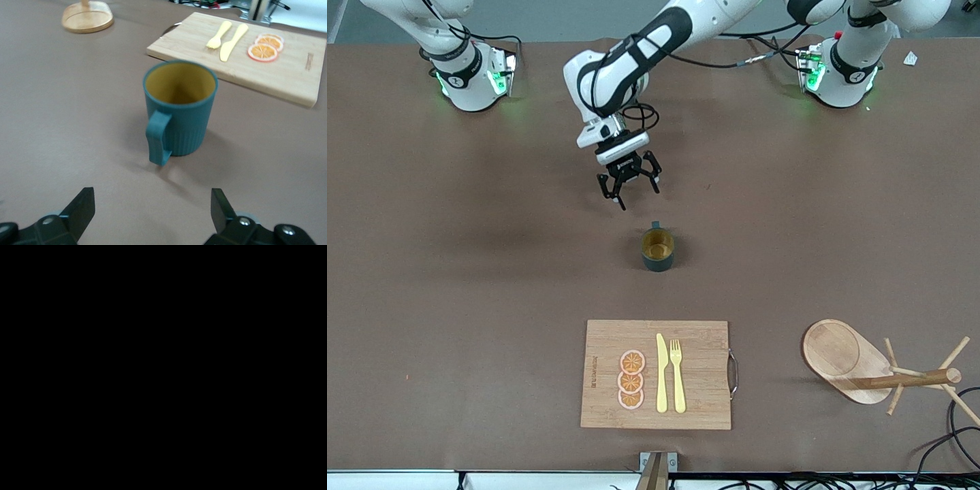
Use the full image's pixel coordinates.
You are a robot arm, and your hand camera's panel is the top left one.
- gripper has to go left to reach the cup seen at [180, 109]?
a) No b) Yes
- a)
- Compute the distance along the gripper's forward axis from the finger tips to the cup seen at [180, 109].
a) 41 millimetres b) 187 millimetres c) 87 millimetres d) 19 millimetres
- a)
